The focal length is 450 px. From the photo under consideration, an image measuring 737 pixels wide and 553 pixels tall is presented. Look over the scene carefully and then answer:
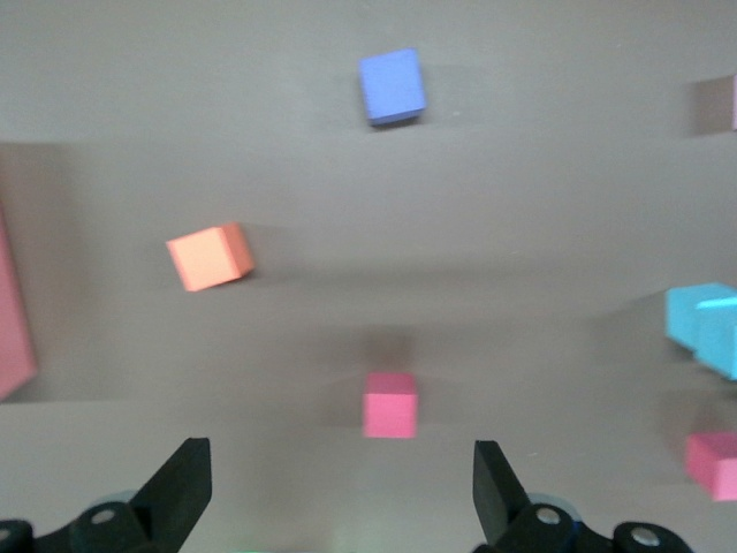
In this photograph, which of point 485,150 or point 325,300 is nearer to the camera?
point 485,150

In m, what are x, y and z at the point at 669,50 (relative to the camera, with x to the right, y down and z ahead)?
(0.330, -0.257, 0.492)

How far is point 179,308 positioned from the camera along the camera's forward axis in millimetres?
572

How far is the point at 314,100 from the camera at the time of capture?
20.07 inches

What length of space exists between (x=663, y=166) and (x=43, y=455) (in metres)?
0.90

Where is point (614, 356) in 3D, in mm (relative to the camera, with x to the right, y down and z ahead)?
(317, 98, 580)

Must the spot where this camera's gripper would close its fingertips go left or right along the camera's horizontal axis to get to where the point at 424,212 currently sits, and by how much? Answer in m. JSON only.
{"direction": "right", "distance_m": 0.073}

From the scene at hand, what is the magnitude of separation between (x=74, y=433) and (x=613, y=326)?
2.442ft

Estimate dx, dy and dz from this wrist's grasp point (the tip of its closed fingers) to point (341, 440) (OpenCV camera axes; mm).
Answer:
(-32, 157, 450)

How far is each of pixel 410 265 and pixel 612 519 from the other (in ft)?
1.57

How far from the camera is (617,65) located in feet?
1.63

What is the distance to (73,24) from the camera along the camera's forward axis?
0.49 meters

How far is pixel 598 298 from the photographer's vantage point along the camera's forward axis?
1.842 ft

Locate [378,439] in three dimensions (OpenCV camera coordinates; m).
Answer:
(0.008, 0.217, 0.613)

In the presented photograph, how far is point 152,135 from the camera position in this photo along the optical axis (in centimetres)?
52.2

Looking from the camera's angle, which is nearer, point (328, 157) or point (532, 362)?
point (328, 157)

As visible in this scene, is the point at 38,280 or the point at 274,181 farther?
the point at 38,280

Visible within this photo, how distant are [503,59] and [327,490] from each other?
1.973 feet

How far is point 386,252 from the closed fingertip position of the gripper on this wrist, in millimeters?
399

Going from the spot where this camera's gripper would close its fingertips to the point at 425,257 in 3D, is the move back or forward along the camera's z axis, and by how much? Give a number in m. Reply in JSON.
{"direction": "forward", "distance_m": 0.387}

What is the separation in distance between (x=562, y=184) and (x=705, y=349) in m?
0.25

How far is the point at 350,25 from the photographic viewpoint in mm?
491

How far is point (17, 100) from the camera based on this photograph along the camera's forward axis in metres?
0.52

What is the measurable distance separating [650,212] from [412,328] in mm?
320

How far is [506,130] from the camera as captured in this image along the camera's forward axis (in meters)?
0.52
